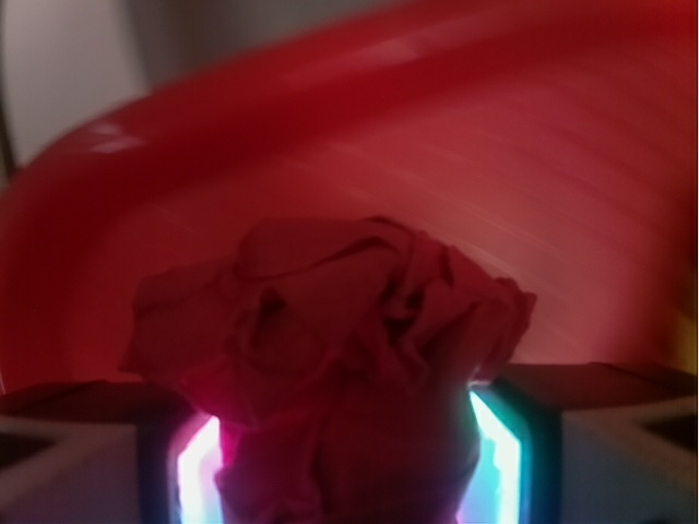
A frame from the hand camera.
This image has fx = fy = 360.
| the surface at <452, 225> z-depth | 8.4 centimeters |
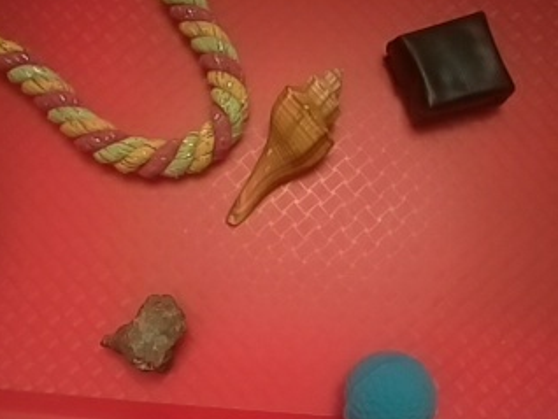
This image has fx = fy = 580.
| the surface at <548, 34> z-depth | 31.4 centimeters |
